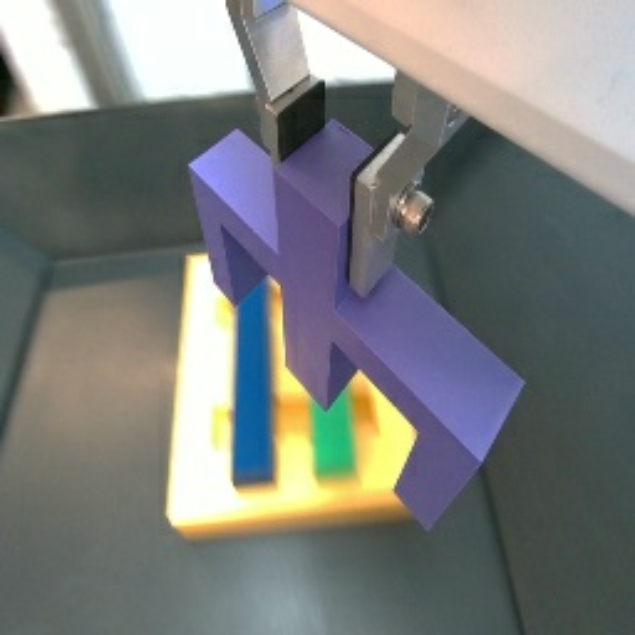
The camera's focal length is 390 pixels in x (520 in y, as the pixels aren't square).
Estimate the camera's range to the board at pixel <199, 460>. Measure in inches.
14.2 inches.
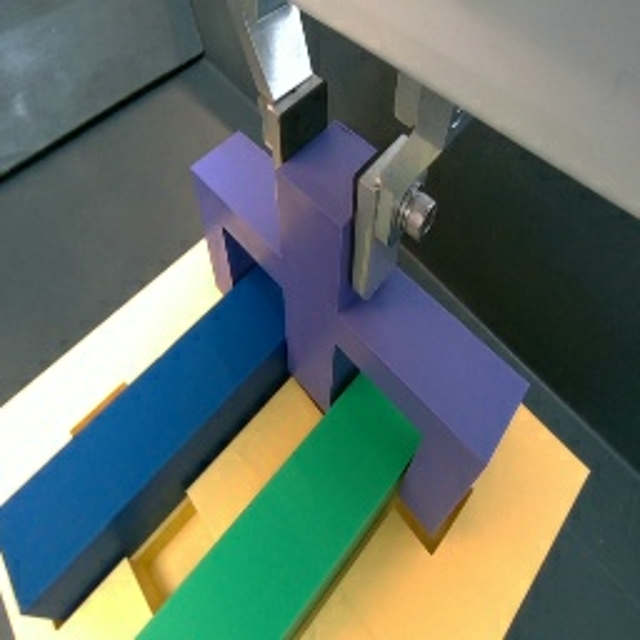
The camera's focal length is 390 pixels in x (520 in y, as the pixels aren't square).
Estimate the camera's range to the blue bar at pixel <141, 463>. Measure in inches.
6.6 inches.
